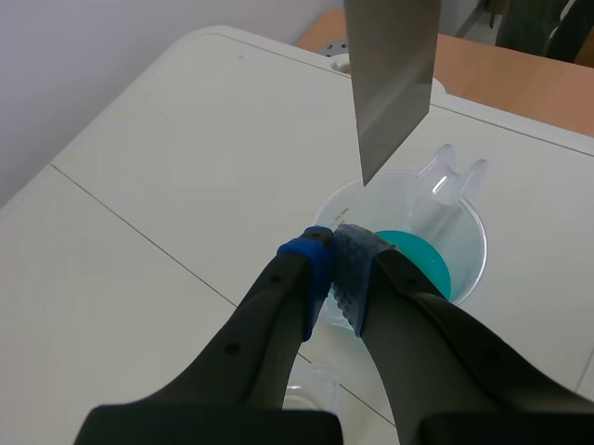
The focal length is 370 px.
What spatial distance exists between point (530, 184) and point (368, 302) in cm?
25.3

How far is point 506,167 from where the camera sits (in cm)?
30.3

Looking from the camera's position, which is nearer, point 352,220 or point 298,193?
point 352,220

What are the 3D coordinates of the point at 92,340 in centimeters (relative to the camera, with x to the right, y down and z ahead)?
(-17.9, 9.6, 31.3)

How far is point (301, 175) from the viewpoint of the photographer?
0.346 meters

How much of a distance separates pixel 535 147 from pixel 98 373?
0.410 m

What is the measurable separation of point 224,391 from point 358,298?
0.061m

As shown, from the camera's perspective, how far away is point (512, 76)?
2.036ft

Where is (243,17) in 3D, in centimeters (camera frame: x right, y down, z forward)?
(-10.2, -38.6, 65.7)

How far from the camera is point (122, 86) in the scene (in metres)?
0.540

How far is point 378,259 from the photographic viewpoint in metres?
0.103

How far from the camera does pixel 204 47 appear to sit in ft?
1.575

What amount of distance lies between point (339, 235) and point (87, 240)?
1.080ft

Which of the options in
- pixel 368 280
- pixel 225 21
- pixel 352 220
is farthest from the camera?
pixel 225 21

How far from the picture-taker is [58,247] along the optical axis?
368 mm

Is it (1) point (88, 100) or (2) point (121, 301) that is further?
(1) point (88, 100)

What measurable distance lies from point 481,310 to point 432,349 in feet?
0.688

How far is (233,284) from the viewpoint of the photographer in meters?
0.308

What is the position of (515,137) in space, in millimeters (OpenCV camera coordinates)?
(187, -80, 314)

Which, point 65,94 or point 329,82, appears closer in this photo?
point 329,82

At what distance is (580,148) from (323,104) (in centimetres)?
23.3

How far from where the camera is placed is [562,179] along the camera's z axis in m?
0.287

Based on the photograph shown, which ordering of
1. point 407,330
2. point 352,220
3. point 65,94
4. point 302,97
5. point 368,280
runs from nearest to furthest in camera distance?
point 407,330, point 368,280, point 352,220, point 302,97, point 65,94
